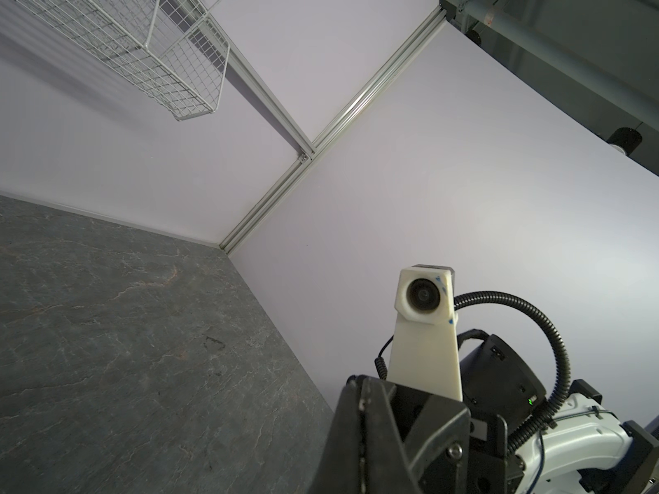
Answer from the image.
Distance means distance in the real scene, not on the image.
1. How far is it from the spot at 322,374 over to the spot at 254,372? Tell me briefly.
Straight line: 23.4 centimetres.
2. Give me the direct distance from the spot at 293,107 to the spot at 197,445. Tell me briefly.
approx 66.9 centimetres
3. What is the depth value of the spot at 293,107? Tell me briefly.
Somewhere near 71.6 centimetres.
4. How far is the spot at 254,372 from me, looking through this camera? Tell me briefly.
I'd say 57.3 centimetres.
5. For the spot at 104,459 and the spot at 119,126, which is farther from the camera? Tell me briefly.
Probably the spot at 119,126.
6. Which is the more distant of the spot at 157,245 and the spot at 322,374? Tell me briefly.
That would be the spot at 322,374.
